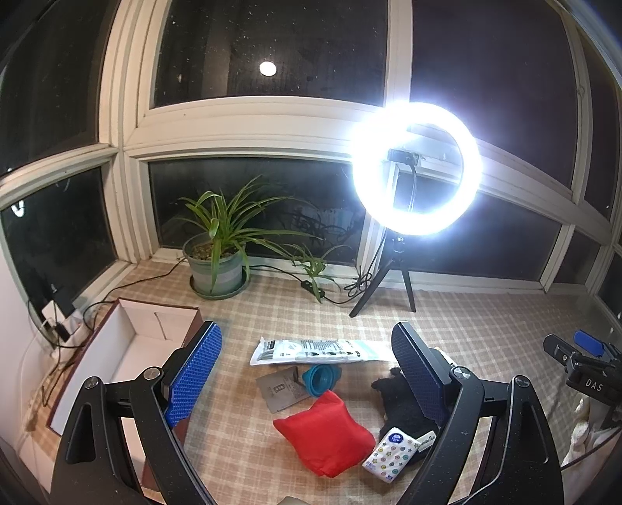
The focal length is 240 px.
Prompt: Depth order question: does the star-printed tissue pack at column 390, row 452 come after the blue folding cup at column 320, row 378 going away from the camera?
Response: No

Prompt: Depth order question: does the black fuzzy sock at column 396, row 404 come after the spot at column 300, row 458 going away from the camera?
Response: Yes

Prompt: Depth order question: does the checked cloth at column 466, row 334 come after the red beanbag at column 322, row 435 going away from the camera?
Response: Yes

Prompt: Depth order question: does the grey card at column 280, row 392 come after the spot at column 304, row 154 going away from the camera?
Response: No

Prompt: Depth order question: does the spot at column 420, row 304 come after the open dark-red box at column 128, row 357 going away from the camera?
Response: Yes

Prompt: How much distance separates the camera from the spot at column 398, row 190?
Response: 55.3 cm

